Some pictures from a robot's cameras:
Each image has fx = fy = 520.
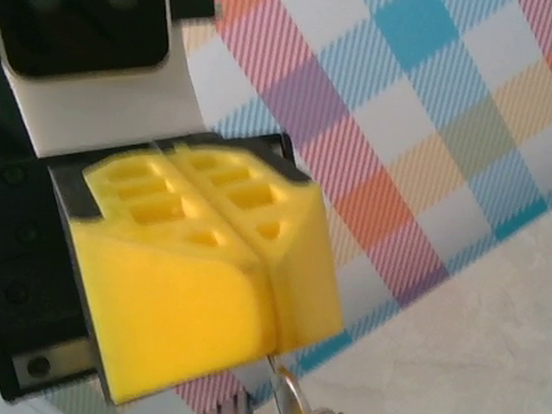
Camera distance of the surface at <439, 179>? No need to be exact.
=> Somewhere near 730 millimetres.
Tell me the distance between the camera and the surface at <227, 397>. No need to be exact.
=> 770 millimetres, roughly.
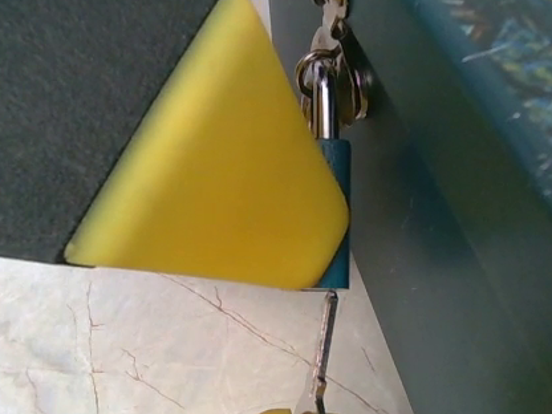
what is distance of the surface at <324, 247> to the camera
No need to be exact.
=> Roughly 79 millimetres.
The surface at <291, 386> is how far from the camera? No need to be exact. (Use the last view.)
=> 129 millimetres from the camera.
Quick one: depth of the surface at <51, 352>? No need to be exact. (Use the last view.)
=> 152 millimetres from the camera.
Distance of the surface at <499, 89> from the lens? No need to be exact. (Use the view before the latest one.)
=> The camera is 712 millimetres from the surface at <499, 89>.
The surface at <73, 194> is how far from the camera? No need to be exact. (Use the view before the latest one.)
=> I'd say 107 millimetres.
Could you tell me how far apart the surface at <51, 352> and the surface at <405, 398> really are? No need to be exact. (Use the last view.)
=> About 102 millimetres.
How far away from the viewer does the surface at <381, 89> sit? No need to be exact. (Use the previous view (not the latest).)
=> Maybe 695 millimetres.
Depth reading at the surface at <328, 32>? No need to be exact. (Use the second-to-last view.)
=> 674 millimetres, roughly.
